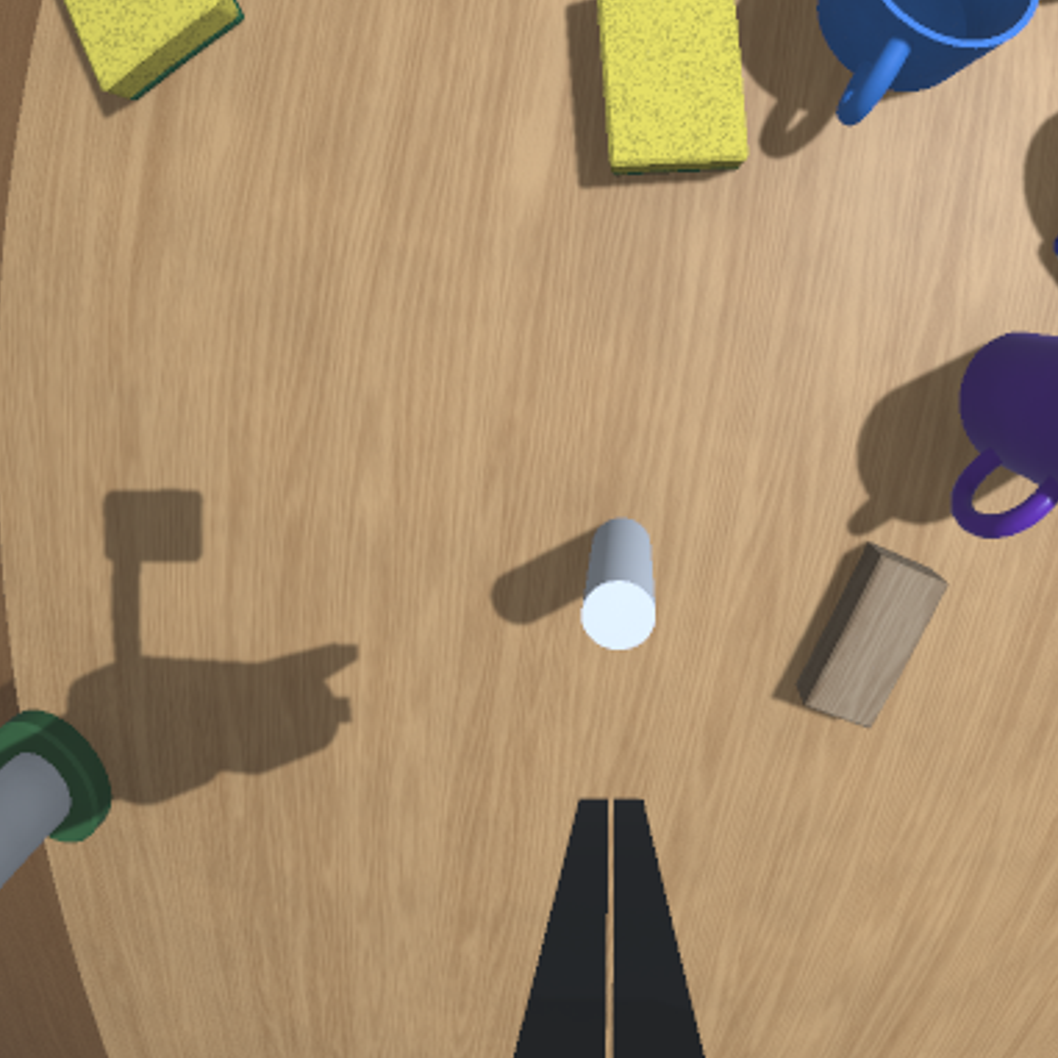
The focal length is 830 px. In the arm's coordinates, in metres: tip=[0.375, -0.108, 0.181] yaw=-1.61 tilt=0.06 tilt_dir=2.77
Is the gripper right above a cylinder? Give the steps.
Cylinder: pixel (620, 587)
Spot straight below the gripper: (622, 511)
Gap right in the image ≈ 0.000 m
Gap up in the image ≈ -0.006 m
Image right, in the arm's axes = (cos(yaw), sin(yaw)) = (cos(-1.61), sin(-1.61)) = (-0.039, -0.999)
Image up, in the arm's axes = (-sin(yaw), cos(yaw)) = (0.999, -0.039)
Move = gap right × image right + gap up × image up = 0.000 × (-0.039, -0.999) + (-0.006) × (0.999, -0.039) = (-0.006, 0.000) m
Goal = tip + move = (0.375, -0.108) + (-0.006, 0.000) = (0.369, -0.108) m
Length of the move = √((-0.006)² + 0.000²) = 0.006 m
Lined up (within 0.02 m)? 0.006 < 0.02, so yes
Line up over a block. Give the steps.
Block: pixel (870, 634)
Spot straight below the gripper: (622, 511)
Gap right in the image ≈ 0.116 m
Gap up in the image ≈ -0.050 m
Image right, in the arm's axes = (cos(yaw), sin(yaw)) = (cos(-1.61), sin(-1.61)) = (-0.039, -0.999)
Image up, in the arm's axes = (-sin(yaw), cos(yaw)) = (0.999, -0.039)
Move = gap right × image right + gap up × image up = 0.116 × (-0.039, -0.999) + (-0.050) × (0.999, -0.039) = (-0.054, -0.114) m
Goal = tip + move = (0.375, -0.108) + (-0.054, -0.114) = (0.321, -0.222) m
Length of the move = √((-0.054)² + (-0.114)²) = 0.126 m
Lined up before moving (within 0.02 m)? 0.126 ≥ 0.02, so no
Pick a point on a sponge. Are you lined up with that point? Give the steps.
Sponge: pixel (670, 70)
Spot straight below the gripper: (622, 511)
Gap right in the image ≈ 0.020 m
Gap up in the image ≈ 0.194 m
Image right, in the arm's axes = (cos(yaw), sin(yaw)) = (cos(-1.61), sin(-1.61)) = (-0.039, -0.999)
Image up, in the arm's axes = (-sin(yaw), cos(yaw)) = (0.999, -0.039)
Move = gap right × image right + gap up × image up = 0.020 × (-0.039, -0.999) + 0.194 × (0.999, -0.039) = (0.193, -0.028) m
Goal = tip + move = (0.375, -0.108) + (0.193, -0.028) = (0.568, -0.136) m
Length of the move = √(0.193² + (-0.028)²) = 0.195 m
Lined up (within 0.02 m)? 0.195 ≥ 0.02, so no
